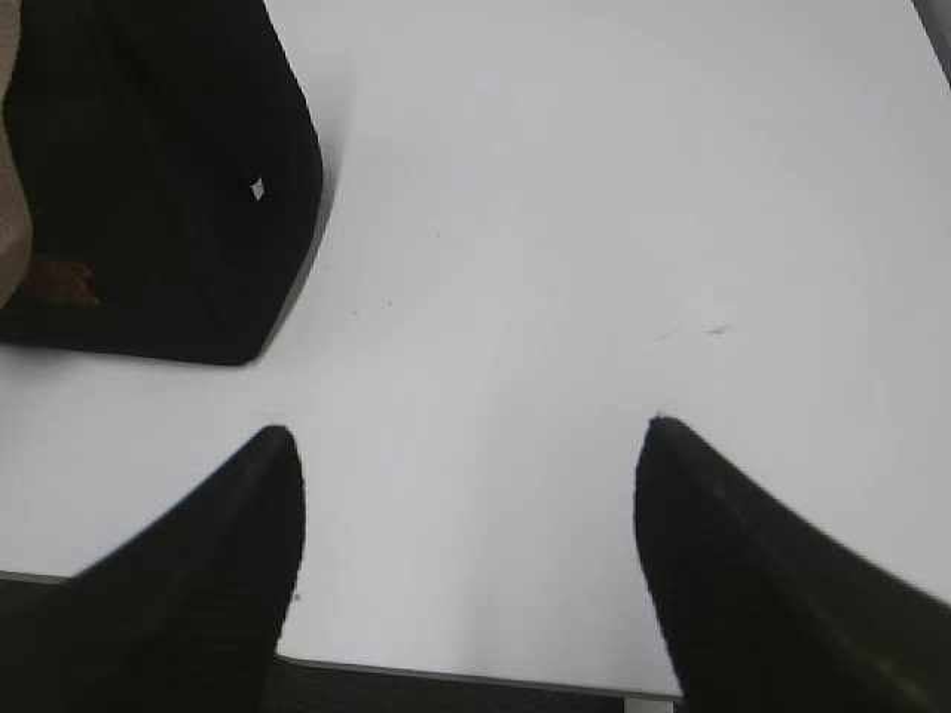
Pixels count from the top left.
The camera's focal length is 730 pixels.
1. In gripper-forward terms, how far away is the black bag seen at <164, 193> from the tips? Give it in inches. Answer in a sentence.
Counting only the direction the gripper points, the black bag seen at <164, 193> is ahead of the jaw tips by 8.1in.
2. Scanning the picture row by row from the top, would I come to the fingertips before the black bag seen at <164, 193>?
No.
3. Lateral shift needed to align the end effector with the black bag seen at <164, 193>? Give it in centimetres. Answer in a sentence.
Measured sideways from the fingers, the position of the black bag seen at <164, 193> is 12.5cm left.
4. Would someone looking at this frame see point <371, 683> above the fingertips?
No.
